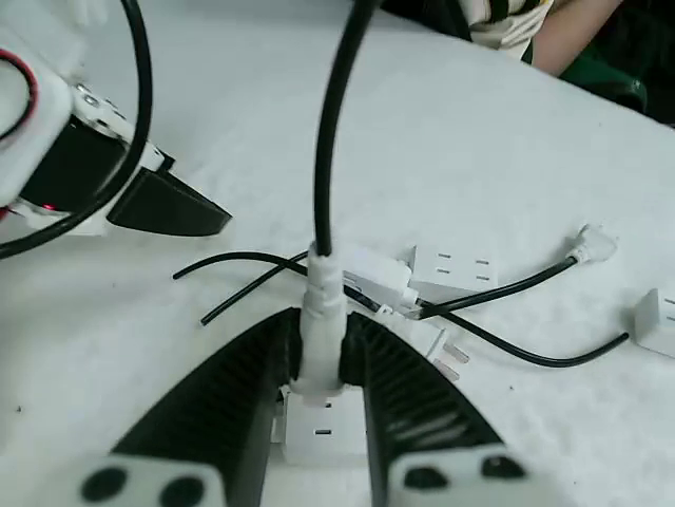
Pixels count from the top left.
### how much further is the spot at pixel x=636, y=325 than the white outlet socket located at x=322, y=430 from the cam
Looks like 35 mm.

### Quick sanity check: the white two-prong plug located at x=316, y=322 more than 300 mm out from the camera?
No

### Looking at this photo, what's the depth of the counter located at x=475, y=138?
It's roughly 381 mm from the lens.

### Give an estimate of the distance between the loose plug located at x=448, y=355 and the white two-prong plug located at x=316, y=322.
About 153 mm apart.

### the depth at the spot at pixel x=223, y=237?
315 mm or so.

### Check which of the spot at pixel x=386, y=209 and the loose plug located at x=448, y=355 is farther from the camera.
Looks like the spot at pixel x=386, y=209.

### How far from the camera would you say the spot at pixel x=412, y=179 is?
Maybe 351 mm.

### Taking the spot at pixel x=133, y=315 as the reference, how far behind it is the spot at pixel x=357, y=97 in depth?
That's about 150 mm.

